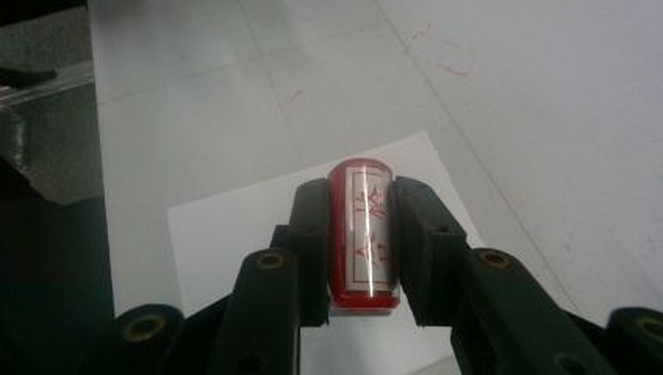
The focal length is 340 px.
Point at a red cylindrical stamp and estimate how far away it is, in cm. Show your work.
Location: (361, 274)
Opposite edges: (362, 158), (364, 310)
Span in pixels = sqrt((364 - 362)^2 + (310 - 158)^2) = 152 px
Actual span: about 4.2 cm
Depth = focal length * actual span / span in pixels = 340 * 4.2 / 152 = 9.4 cm
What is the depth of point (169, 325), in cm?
5.8
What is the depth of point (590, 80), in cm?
21.0
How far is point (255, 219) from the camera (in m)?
0.17
